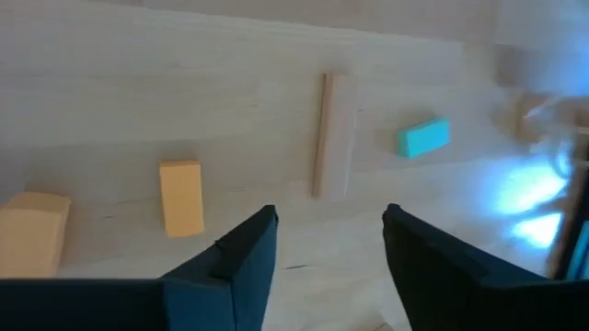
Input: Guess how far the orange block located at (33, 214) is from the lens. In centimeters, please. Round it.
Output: About 19 cm.
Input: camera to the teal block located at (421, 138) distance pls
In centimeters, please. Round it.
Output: Around 33 cm.
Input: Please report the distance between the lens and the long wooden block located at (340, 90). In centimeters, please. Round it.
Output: 28 cm, roughly.
